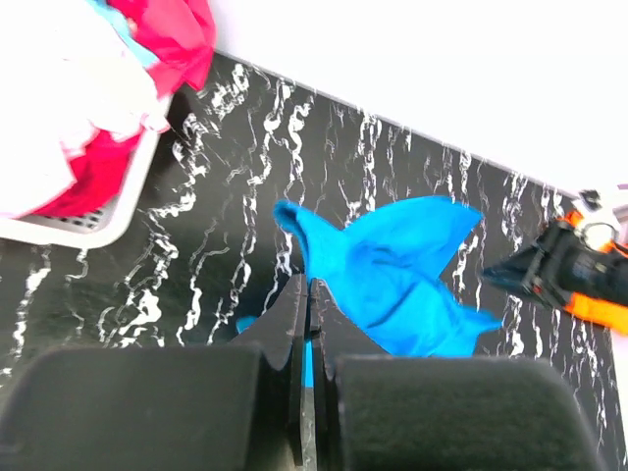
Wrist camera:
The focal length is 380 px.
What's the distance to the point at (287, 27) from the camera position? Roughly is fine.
21 inches.
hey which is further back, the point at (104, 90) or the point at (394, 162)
The point at (394, 162).
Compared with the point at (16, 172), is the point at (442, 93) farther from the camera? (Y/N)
Y.
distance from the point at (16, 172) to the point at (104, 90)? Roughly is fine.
5 inches.
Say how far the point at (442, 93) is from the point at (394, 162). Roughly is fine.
5 inches.
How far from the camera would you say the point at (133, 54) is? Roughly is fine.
17 inches.
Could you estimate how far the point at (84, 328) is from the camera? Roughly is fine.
17 inches.
